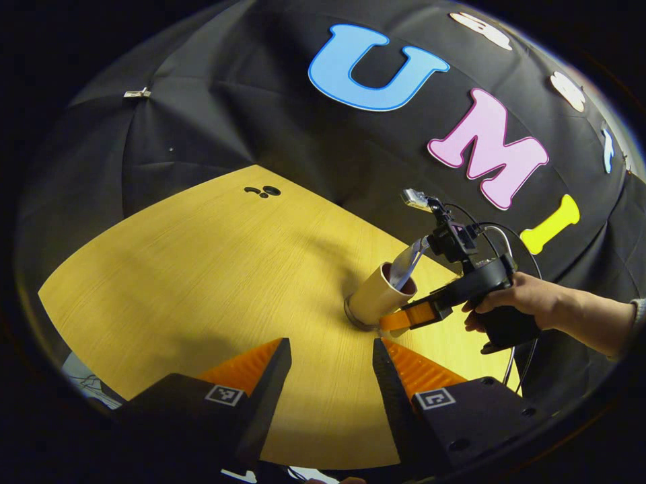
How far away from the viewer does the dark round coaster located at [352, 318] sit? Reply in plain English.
The photo places the dark round coaster located at [352, 318] at a depth of 33.8 centimeters.

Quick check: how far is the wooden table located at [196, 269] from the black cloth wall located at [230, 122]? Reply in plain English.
The direct distance between the wooden table located at [196, 269] and the black cloth wall located at [230, 122] works out to 54.7 centimeters.

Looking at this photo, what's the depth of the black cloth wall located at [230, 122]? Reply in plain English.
The scene depth at the black cloth wall located at [230, 122] is 53.3 centimeters.

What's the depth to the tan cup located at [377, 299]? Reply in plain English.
The tan cup located at [377, 299] lies at roughly 31.3 centimeters from the camera.

